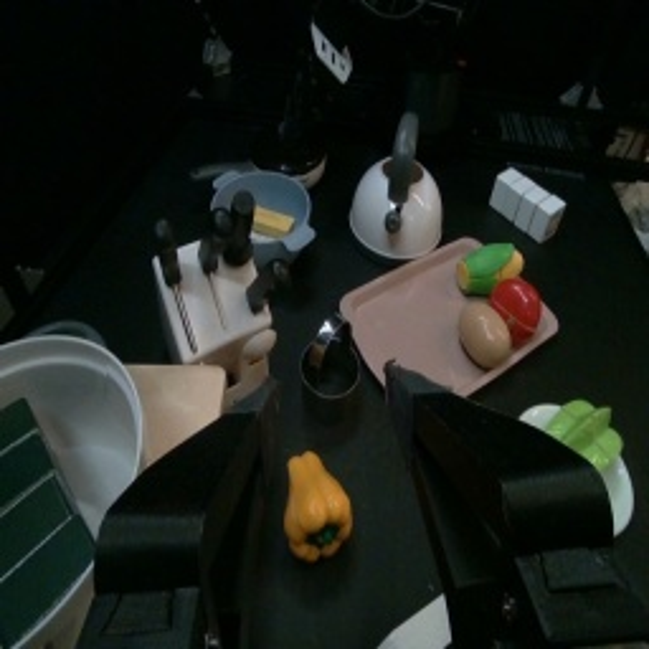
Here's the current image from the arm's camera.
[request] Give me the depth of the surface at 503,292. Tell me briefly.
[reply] Somewhere near 443mm.
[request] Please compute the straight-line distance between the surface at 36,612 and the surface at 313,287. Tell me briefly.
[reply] About 358mm, straight-line.
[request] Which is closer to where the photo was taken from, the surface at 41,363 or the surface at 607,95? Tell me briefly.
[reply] It looks like the surface at 41,363 is nearer.
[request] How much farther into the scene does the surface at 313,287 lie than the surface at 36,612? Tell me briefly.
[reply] 304mm behind.
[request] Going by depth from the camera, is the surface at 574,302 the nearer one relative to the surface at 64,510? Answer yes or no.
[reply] no
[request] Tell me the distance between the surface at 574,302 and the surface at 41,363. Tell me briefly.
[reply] 558mm or so.
